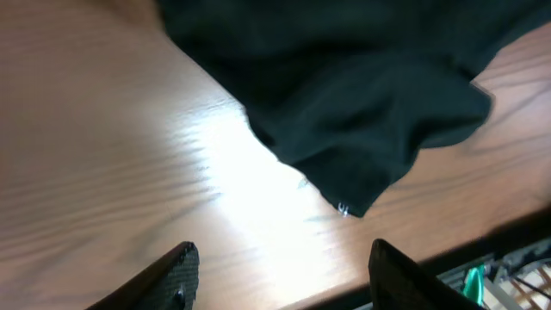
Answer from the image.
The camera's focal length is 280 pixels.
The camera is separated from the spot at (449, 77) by 7.9 inches.
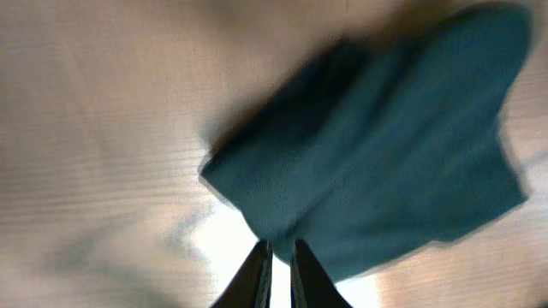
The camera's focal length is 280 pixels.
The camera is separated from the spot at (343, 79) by 8.8 inches.
